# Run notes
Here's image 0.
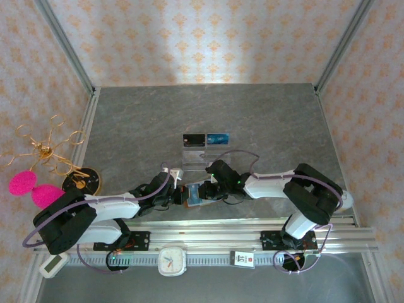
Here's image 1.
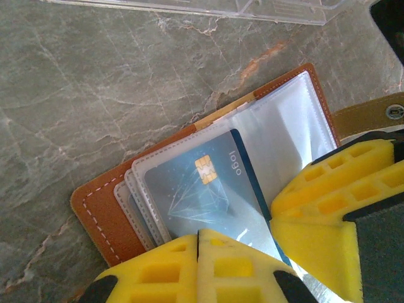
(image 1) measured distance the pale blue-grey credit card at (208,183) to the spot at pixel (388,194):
6.5 centimeters.
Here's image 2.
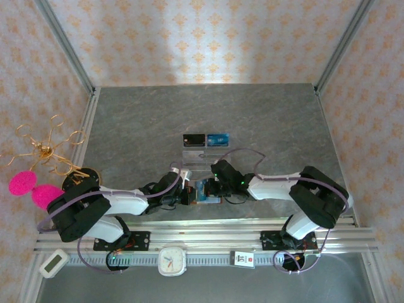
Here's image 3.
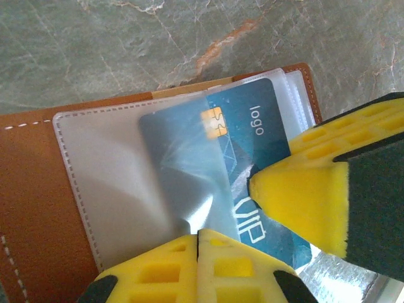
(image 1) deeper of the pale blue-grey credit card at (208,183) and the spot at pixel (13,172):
The pale blue-grey credit card at (208,183).
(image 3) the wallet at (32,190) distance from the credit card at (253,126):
7.9 centimeters.
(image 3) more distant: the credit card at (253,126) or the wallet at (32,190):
The credit card.
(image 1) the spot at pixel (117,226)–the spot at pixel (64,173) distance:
2.5 centimeters.
